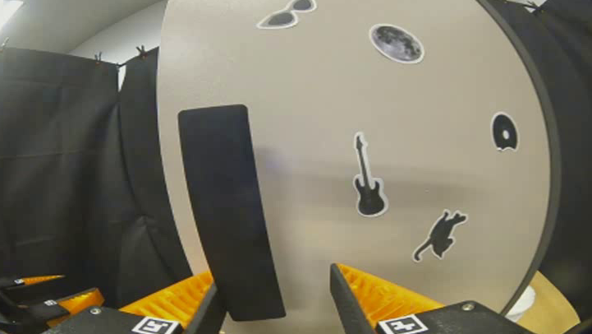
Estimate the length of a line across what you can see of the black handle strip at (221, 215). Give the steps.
Actual size: about 3.1 cm
Edges: (196, 221), (262, 208)
Size in pixels = sqrt((262 - 196)^2 + (221 - 208)^2) = 67 px
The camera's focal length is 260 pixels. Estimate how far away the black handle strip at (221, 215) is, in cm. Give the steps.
Depth = focal length * actual size / size in pixels = 260 * 3.1 / 67 = 12.0 cm
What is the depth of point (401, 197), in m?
0.143
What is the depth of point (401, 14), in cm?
13.0
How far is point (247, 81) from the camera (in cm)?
13.9
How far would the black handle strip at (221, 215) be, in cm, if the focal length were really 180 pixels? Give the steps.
Depth = focal length * actual size / size in pixels = 180 * 3.1 / 67 = 8.3 cm
